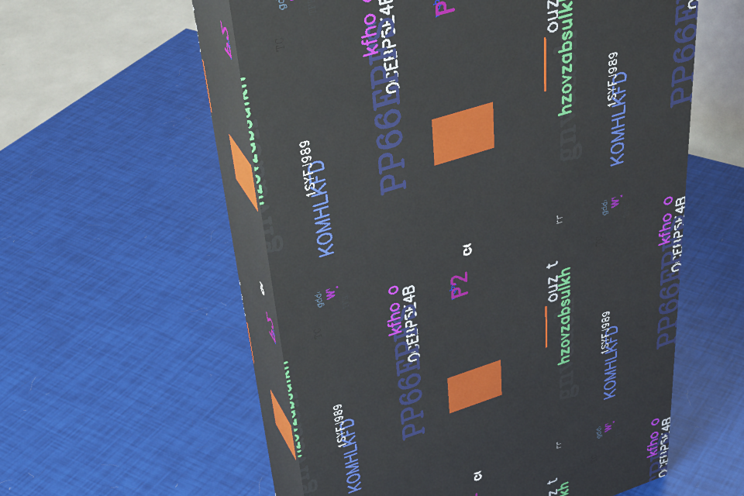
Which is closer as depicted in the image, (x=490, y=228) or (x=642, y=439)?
(x=490, y=228)

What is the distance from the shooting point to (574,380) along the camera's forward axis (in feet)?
1.990

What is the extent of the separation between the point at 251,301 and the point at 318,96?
11.6 centimetres

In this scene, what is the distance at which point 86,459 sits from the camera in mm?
711

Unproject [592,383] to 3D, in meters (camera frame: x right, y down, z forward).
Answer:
(0.098, 0.060, 0.612)

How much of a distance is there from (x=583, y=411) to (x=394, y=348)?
0.115 meters

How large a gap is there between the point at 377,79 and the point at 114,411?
1.078 feet

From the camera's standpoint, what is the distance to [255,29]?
453mm

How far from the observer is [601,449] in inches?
25.17

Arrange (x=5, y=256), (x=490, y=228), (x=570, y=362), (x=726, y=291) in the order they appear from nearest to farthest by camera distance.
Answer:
(x=490, y=228), (x=570, y=362), (x=726, y=291), (x=5, y=256)

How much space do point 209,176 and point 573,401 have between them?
0.388m

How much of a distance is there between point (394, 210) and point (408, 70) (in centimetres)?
5.7

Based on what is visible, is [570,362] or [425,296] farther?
[570,362]

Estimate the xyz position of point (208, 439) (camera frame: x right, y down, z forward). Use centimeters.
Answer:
(-8.5, 10.0, 71.6)

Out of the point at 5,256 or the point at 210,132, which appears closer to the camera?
the point at 5,256

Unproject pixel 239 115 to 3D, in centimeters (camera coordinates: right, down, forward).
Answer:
(-4.6, -4.6, 47.9)

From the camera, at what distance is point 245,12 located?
0.448 m

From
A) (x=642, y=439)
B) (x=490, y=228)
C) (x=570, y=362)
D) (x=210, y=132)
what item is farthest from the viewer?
(x=210, y=132)

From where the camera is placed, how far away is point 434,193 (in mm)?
519

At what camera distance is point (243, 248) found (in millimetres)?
541

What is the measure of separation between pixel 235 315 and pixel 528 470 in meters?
0.238

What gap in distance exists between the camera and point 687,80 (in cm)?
54.1

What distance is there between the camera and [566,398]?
611 millimetres
